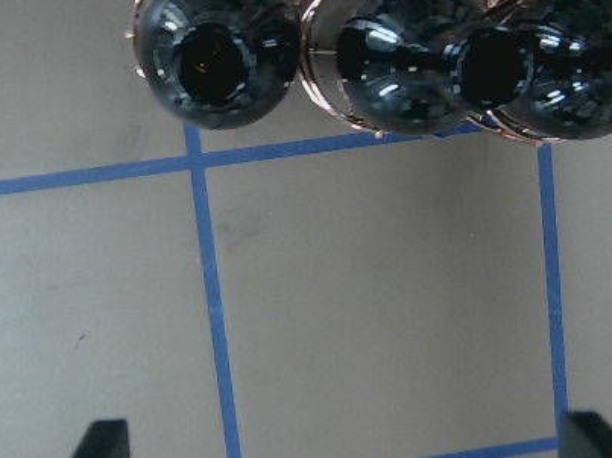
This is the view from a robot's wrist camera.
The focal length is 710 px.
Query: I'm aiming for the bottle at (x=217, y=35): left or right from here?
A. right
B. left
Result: B
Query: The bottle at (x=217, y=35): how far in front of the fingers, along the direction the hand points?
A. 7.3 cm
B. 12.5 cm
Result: A
